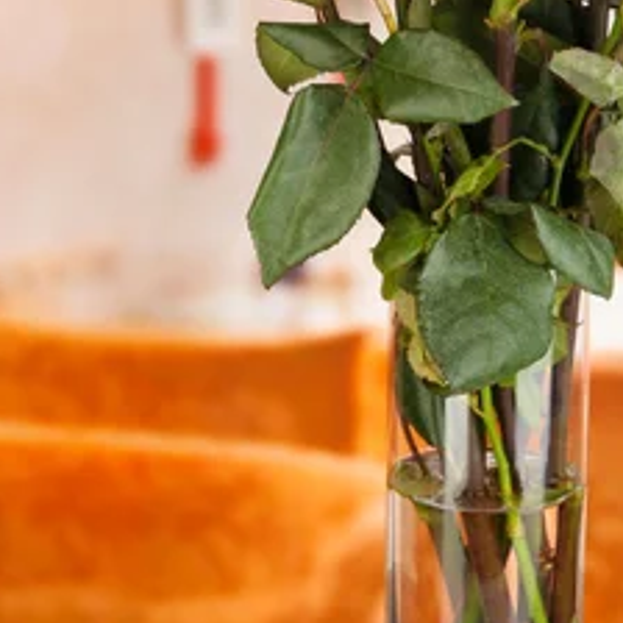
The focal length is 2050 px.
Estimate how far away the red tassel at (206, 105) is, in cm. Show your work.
Opposite edges: (210, 56), (203, 168)
Physical size: about 7.3 cm
Apparent size = sqrt((210 - 203)^2 + (168 - 56)^2) = 112 px
Distance from the camera = focal length * physical size / apparent size = 2050 * 7.3 / 112 = 133.6 cm
